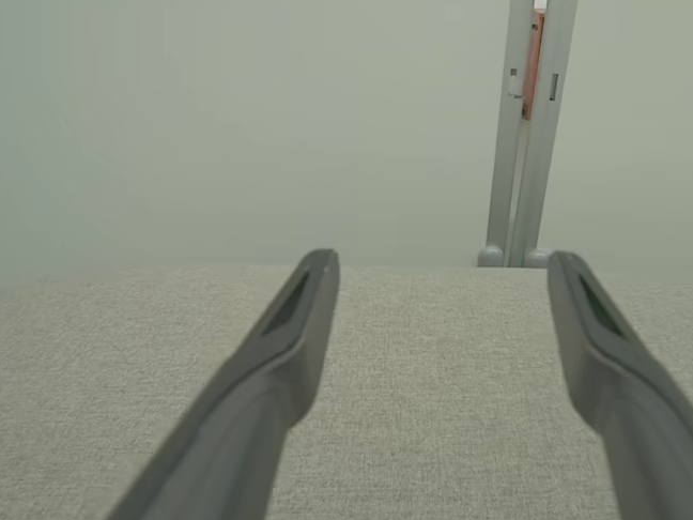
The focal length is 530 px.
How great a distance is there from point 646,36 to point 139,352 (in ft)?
2.21

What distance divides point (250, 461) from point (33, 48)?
78.4 centimetres

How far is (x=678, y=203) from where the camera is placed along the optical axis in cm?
70.8

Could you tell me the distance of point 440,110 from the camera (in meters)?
0.69

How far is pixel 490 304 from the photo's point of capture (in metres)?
0.40

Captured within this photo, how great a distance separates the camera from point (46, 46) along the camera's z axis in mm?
691

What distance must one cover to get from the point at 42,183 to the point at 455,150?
1.885ft

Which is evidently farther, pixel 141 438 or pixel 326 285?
pixel 141 438

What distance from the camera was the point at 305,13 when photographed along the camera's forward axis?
2.131 feet

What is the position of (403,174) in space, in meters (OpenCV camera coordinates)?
(0.082, -0.122, 0.735)

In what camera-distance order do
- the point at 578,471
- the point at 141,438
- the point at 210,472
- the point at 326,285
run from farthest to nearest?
the point at 141,438
the point at 578,471
the point at 326,285
the point at 210,472

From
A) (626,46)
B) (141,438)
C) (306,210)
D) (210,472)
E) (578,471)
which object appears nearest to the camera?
(210,472)

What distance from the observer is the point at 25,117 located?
28.94 inches

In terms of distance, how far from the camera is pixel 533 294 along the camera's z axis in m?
0.41

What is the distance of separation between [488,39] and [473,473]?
564mm

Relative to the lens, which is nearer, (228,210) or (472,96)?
(472,96)

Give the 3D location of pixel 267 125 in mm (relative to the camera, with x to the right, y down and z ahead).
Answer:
(-103, -182, 718)

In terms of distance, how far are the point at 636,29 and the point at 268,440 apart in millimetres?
732

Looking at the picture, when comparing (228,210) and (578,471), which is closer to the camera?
(578,471)

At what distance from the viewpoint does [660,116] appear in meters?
0.66

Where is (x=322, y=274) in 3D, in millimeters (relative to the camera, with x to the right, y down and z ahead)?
(-4, 2, 98)

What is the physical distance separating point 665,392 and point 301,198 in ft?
2.33

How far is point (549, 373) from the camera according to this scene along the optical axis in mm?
314
